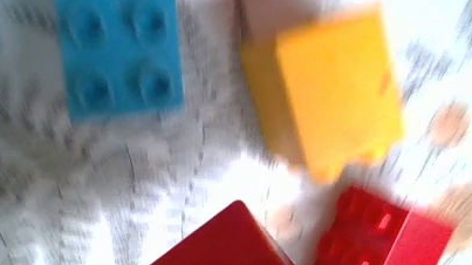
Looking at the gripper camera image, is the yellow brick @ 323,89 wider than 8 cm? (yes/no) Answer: no
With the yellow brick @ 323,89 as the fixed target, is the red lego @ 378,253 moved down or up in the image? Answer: up
